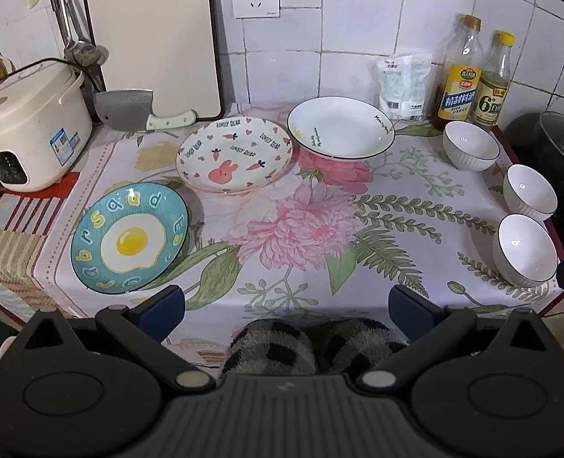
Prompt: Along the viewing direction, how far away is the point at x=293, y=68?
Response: 0.602 m.

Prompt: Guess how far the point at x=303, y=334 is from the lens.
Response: 0.424 m.

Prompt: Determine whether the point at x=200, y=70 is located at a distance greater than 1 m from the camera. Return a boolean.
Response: False

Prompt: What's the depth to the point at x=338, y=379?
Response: 0.062 m.

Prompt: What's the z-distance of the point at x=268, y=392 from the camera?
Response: 0.058 m.

